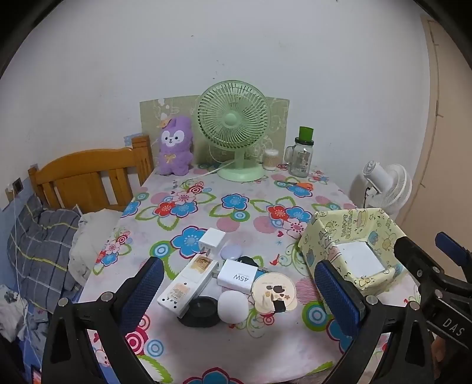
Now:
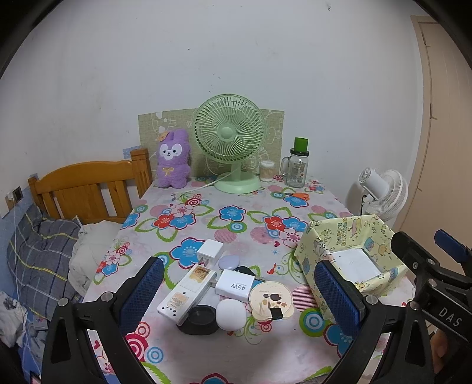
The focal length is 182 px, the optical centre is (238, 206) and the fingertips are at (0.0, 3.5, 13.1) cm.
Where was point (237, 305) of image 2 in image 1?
[239, 297]
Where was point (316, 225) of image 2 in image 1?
[322, 216]
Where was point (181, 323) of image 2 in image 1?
[182, 315]
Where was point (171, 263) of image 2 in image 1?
[172, 252]
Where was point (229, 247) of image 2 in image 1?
[232, 236]
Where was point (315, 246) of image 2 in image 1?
[320, 238]
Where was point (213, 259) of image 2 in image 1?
[215, 248]
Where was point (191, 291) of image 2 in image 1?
[193, 282]
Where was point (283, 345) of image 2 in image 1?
[284, 339]
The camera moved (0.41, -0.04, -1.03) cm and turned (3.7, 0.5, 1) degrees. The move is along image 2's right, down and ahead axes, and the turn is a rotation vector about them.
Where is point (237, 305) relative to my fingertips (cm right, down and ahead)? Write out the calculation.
In image 1: (239, 297)
Lens distortion: too large to triangulate
Depth by eye ≈ 25.0 cm
Right of the camera ≈ -0.1 cm
Down from the camera ≈ 15.2 cm
Offset = (right, down, depth) − fingertips = (-0.1, 15.2, 25.0) − (0.0, 3.5, 13.1) = (-0.1, 11.7, 11.9) cm
Between the fingers? no
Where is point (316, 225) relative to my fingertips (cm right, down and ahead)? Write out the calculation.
In image 1: (322, 216)
Lens distortion: small
With the camera's turn undone = (322, 216) rotated by (-3.7, -0.5, -1) degrees = (321, 226)
Disparity in x = 321 − 316 = 5 px, too small to triangulate
Depth by eye ≈ 30.5 cm
Right of the camera ≈ 14.2 cm
Down from the camera ≈ 3.4 cm
Offset = (right, down, depth) − fingertips = (14.2, 3.4, 30.5) − (0.0, 3.5, 13.1) = (14.2, -0.1, 17.4) cm
Between the fingers? no
